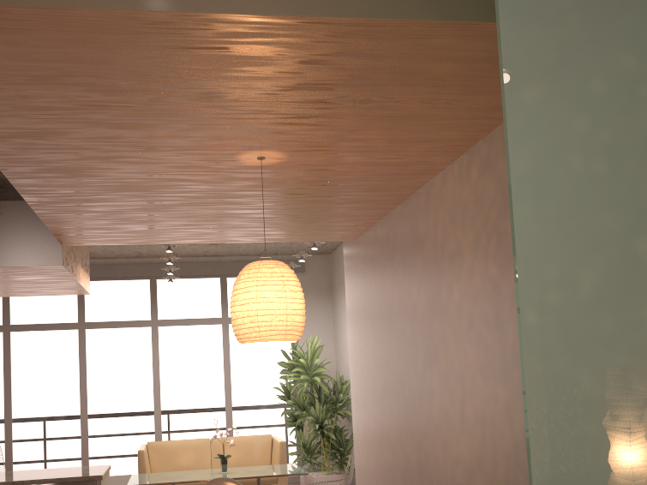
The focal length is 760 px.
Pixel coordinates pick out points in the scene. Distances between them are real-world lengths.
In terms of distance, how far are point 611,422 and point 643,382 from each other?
0.11m

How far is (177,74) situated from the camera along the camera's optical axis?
10.1 ft

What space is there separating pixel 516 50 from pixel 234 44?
149cm

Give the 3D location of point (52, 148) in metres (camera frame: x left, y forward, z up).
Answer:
(1.39, 3.90, 0.48)

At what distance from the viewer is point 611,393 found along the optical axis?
150 cm

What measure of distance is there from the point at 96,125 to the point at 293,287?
4.18 ft

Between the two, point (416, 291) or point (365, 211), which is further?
point (365, 211)

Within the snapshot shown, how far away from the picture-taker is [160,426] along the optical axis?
34.7 ft

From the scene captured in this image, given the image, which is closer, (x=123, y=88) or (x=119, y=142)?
(x=123, y=88)

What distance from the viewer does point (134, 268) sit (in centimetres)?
1087

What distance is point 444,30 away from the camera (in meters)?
2.84

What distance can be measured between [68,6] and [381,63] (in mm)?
1211

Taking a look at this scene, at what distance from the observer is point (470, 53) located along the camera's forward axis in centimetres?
305

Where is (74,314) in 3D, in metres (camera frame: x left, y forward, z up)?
(3.55, 10.63, -1.02)

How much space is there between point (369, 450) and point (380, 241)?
73.9 inches

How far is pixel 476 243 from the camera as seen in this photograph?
13.9 feet

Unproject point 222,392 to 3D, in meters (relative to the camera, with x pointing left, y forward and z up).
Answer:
(1.47, 10.83, -2.17)

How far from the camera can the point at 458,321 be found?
4483 mm

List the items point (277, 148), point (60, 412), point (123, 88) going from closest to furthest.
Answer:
point (123, 88) < point (277, 148) < point (60, 412)

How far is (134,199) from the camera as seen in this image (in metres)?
5.03

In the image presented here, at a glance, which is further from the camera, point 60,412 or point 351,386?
point 60,412

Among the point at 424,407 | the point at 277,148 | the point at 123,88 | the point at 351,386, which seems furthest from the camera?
the point at 351,386

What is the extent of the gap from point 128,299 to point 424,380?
6712mm
